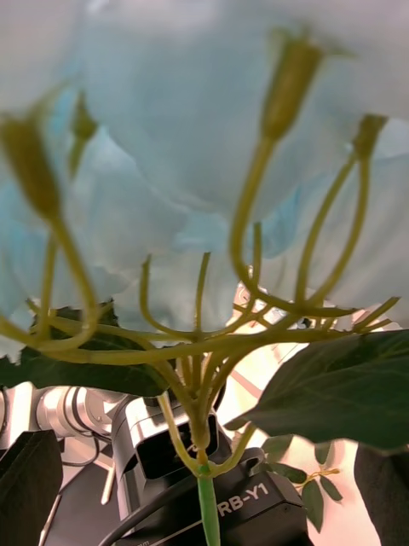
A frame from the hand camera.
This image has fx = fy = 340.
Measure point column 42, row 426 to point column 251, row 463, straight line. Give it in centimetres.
about 33 cm
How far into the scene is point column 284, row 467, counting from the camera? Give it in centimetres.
about 48 cm
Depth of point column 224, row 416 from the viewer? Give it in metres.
about 0.71 m
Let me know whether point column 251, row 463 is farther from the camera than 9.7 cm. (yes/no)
yes
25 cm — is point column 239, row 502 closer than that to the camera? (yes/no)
yes
